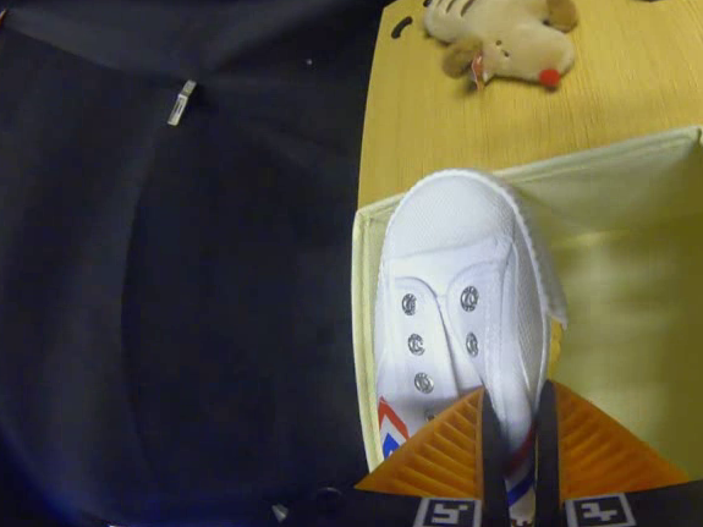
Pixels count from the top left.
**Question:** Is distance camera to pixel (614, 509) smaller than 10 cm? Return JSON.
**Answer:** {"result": true}

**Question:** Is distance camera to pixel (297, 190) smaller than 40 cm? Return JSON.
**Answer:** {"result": false}

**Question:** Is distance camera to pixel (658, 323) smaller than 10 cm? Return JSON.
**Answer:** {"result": false}

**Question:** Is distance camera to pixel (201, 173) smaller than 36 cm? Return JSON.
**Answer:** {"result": false}

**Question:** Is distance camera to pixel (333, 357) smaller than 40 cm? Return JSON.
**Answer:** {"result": false}

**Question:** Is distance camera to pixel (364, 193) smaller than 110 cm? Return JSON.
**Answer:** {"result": true}

